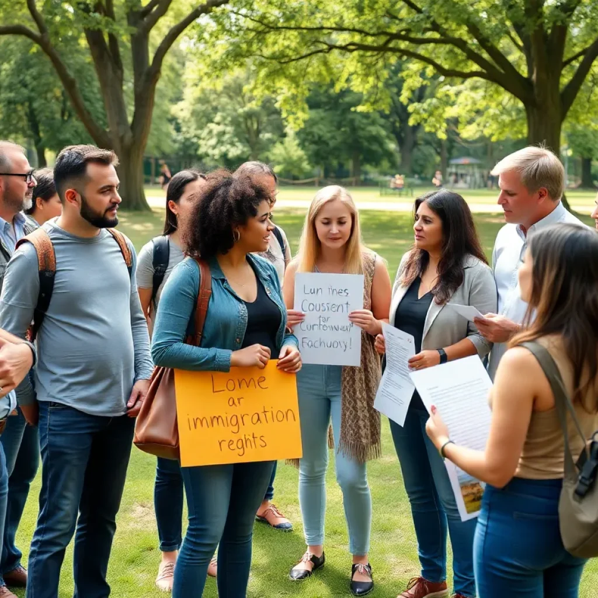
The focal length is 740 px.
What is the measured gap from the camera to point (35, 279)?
10.6 feet

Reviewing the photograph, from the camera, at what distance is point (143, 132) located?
26.4m

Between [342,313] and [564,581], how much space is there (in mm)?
1919

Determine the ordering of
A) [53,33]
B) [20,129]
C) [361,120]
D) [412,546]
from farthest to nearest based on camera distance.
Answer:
[361,120], [20,129], [53,33], [412,546]

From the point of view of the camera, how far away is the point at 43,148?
142 ft

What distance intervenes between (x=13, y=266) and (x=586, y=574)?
347 centimetres

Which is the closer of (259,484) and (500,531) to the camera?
(500,531)

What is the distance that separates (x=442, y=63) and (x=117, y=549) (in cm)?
2218

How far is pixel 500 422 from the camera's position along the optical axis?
2238 millimetres

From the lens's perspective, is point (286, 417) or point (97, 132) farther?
point (97, 132)

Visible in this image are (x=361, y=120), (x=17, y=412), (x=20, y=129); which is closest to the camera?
(x=17, y=412)

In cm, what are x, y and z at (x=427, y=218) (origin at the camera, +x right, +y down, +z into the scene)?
(66, -42, 383)

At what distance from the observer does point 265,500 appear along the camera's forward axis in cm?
507

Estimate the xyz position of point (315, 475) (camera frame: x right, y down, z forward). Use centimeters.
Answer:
(10, 101, 426)

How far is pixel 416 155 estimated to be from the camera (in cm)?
7669

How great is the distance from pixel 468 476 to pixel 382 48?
2156cm

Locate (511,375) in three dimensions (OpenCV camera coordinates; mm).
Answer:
(628, 226, 2203)

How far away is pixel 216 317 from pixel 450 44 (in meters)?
21.9

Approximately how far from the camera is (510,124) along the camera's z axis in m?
30.4

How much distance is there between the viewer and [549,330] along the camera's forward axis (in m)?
2.23

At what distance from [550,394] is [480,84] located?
34.6 metres

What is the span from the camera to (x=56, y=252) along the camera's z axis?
131 inches

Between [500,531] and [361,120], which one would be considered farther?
[361,120]
